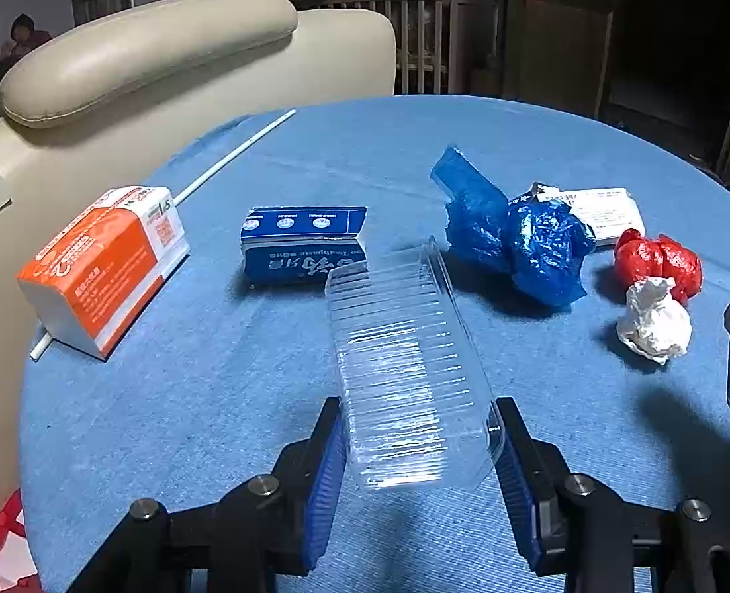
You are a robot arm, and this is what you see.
**Question:** is the surface at (536, 38) more distant from the lens than the surface at (574, 497)
Return a boolean.
**Answer:** True

**Question:** Compare the depth of the surface at (220, 355) and the surface at (436, 361); which is closer to the camera?
**Answer:** surface at (436, 361)

**Question:** Could you estimate how far the surface at (363, 462) is from the camera? [cm] Number only.
**Answer:** 11.2

**Question:** Tell me how far into the scene the surface at (408, 126) sits, measured from the camera. [cm] Number only.
**Answer:** 56.3

